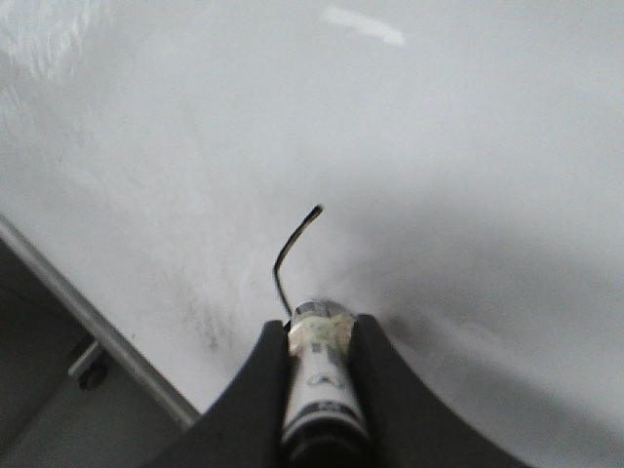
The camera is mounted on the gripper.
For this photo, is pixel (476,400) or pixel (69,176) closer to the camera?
pixel (476,400)

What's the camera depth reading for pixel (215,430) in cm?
7.0

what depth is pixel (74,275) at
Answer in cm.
30.2

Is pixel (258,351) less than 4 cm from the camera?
no

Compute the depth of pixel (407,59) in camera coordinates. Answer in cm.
13.7

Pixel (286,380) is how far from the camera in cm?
9.3

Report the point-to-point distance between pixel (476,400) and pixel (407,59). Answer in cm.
10.9

